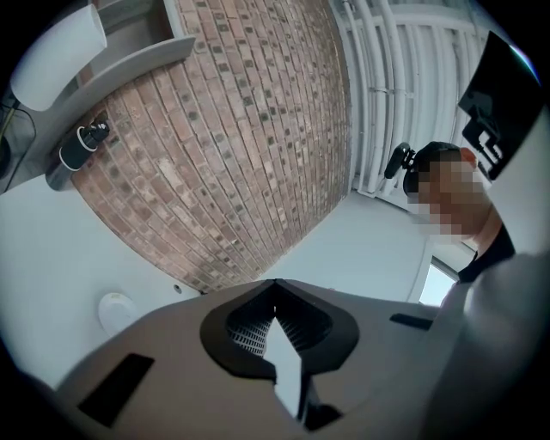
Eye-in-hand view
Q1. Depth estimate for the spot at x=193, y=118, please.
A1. 0.351 meters

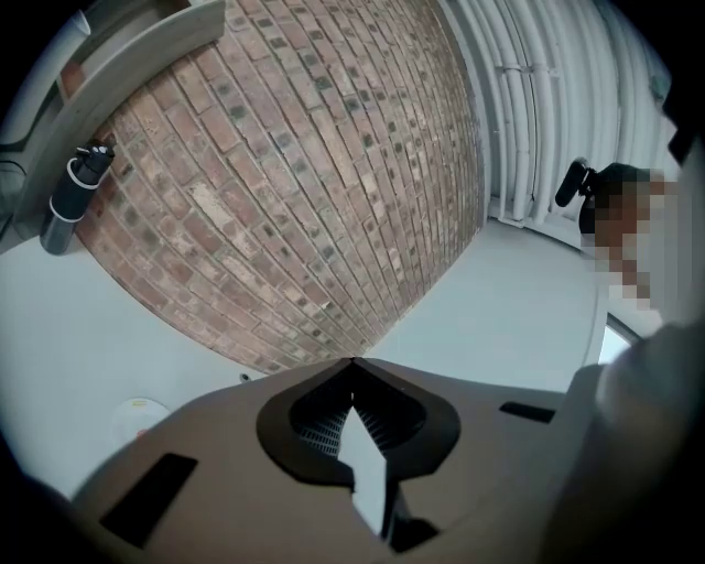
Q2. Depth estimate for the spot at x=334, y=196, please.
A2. 0.451 meters

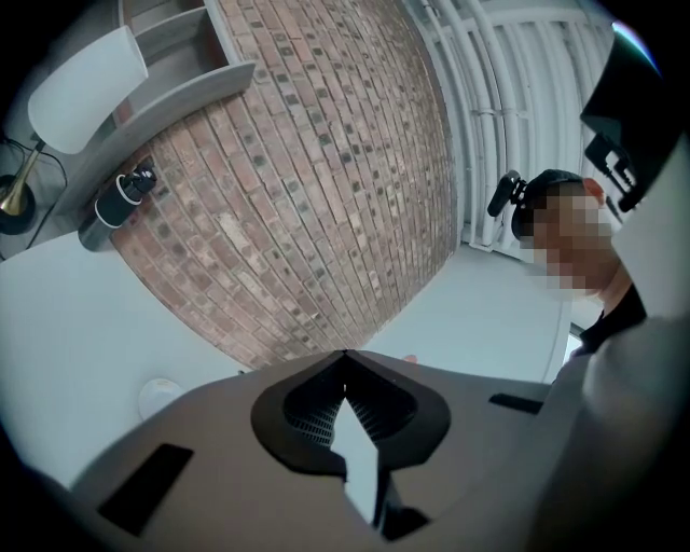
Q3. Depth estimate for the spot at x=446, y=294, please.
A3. 1.131 meters

